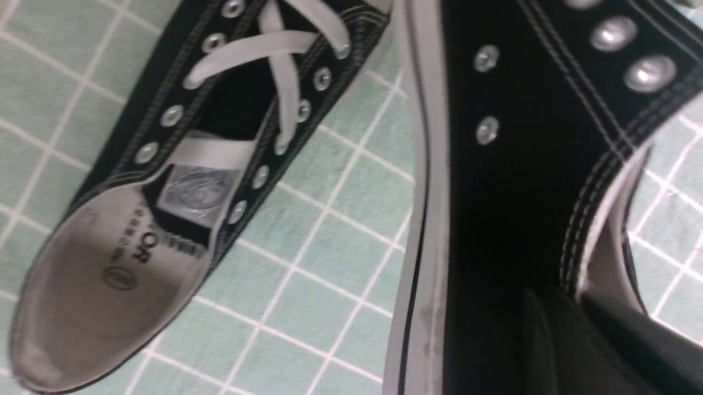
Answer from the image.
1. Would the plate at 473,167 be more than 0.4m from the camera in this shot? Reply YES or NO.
I'd need a view that shows the plate, and this one doesn't.
2. Can you tell how far the spot at pixel 306,182 is from the camera? Answer in a sentence.
It's roughly 0.287m from the lens.
3. Find the depth of the spot at pixel 171,122. Tell me briefly.
About 0.211m.
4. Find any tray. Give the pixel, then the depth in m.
I can't tell, because I don't see any tray.
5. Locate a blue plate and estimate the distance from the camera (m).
I don't see the blue plate anywhere in the frame.
6. Give a pixel on a sneaker, and its distance along the optical axis in m.
165,192, 0.210m
